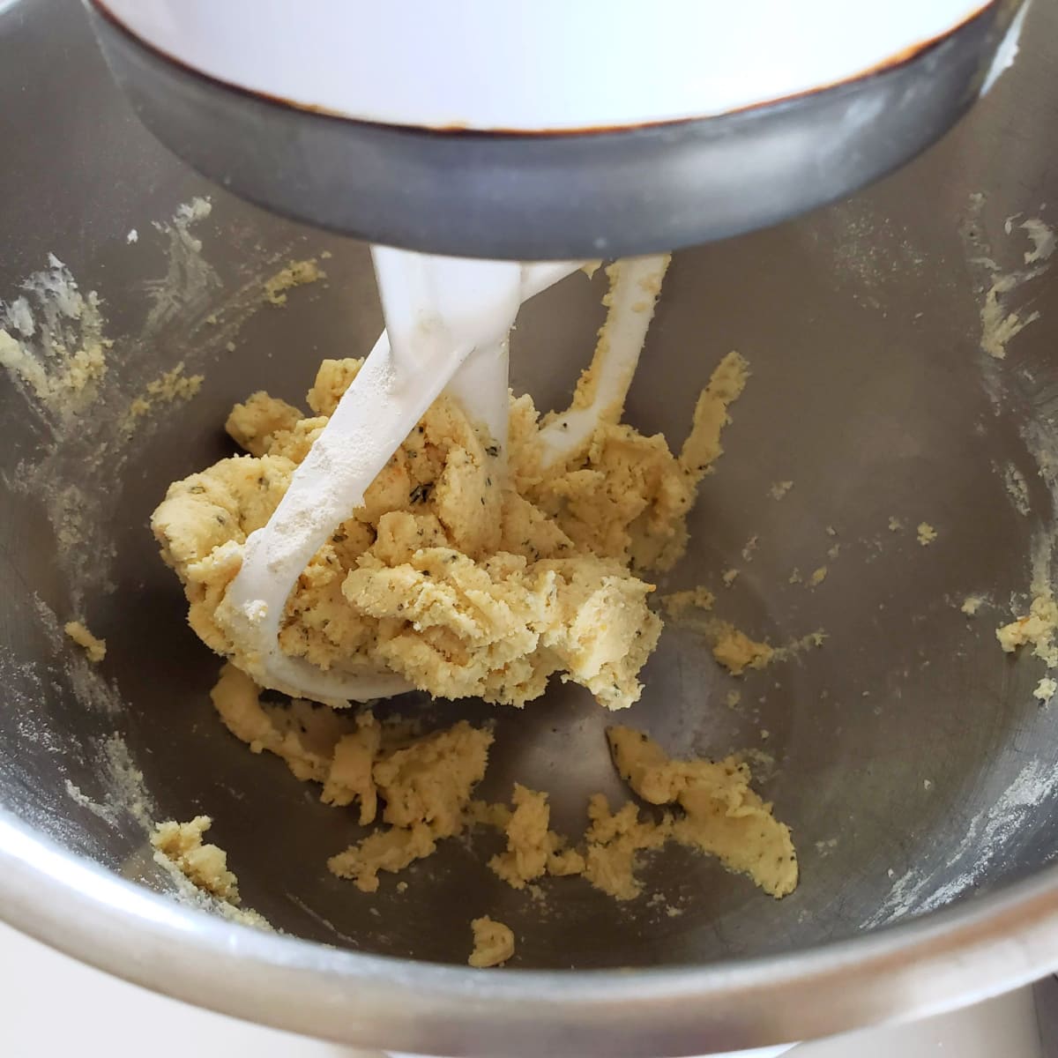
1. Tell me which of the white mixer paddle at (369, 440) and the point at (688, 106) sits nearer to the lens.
The point at (688, 106)
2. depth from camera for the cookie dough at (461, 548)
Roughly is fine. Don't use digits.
Thirty-seven centimetres
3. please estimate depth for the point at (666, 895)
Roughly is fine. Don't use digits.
Thirty-nine centimetres
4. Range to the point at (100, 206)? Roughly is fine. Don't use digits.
Thirty-nine centimetres
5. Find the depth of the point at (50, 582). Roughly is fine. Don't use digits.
Thirty-seven centimetres
